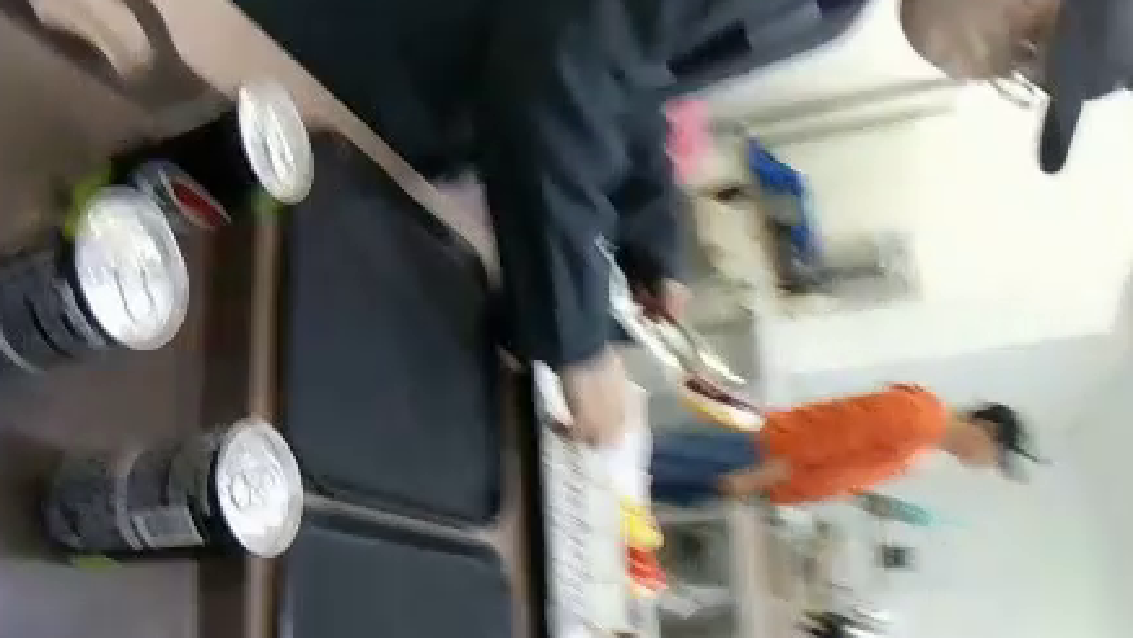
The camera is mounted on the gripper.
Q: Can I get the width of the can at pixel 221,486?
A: 1.7 inches.
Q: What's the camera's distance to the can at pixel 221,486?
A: 13.4 inches.
